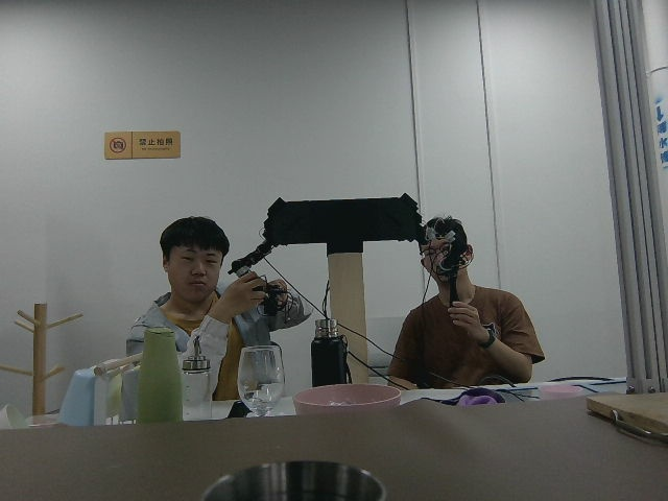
shallower of the surface at column 650, row 291 and the surface at column 495, row 430:
The surface at column 495, row 430
the surface at column 570, row 344 distance from lens:
2.69 metres
measured depth of the surface at column 222, row 74:
2.76 metres
estimated depth of the surface at column 499, row 238:
2.74 metres
